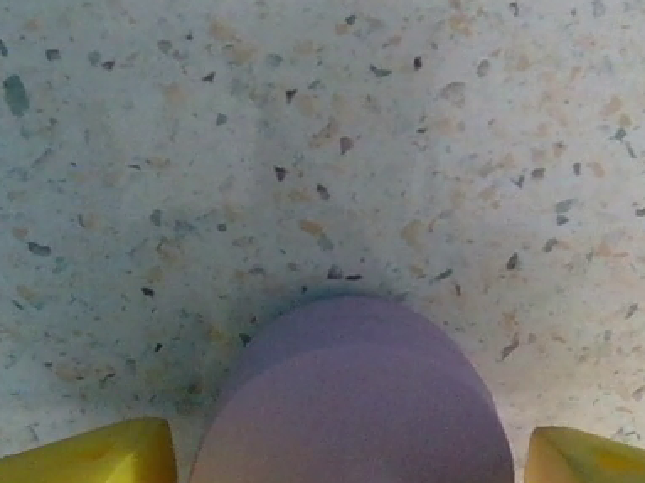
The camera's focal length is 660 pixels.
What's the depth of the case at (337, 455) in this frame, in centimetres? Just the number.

6.8

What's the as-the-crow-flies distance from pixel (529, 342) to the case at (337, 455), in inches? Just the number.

1.8

